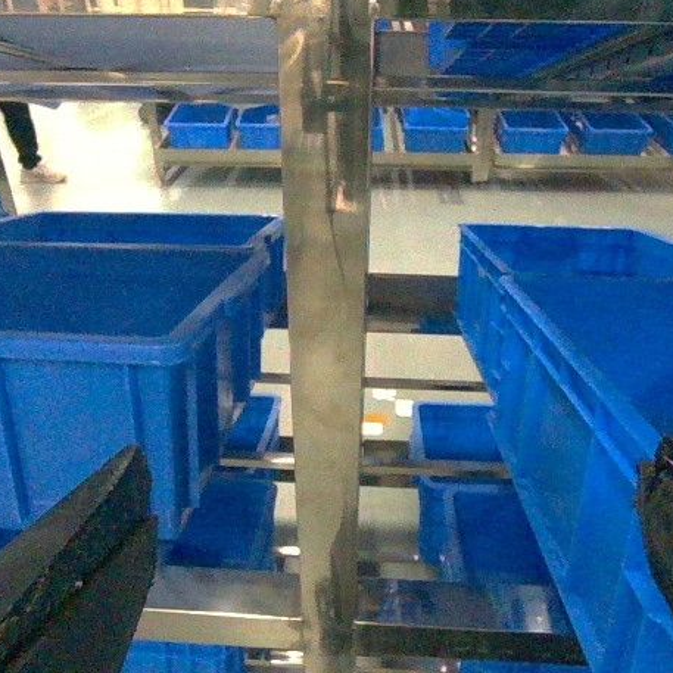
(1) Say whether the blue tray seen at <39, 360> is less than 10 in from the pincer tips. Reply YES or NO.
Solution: NO
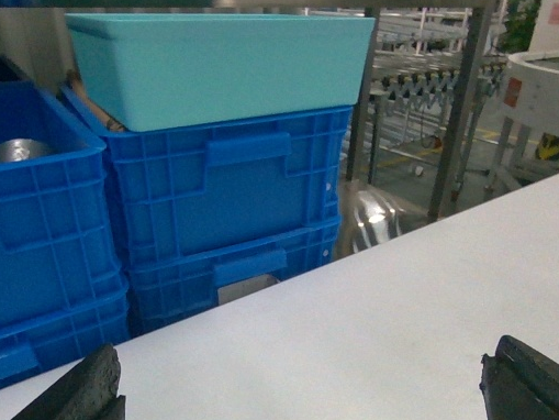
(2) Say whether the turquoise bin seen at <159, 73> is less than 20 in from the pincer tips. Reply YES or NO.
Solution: YES
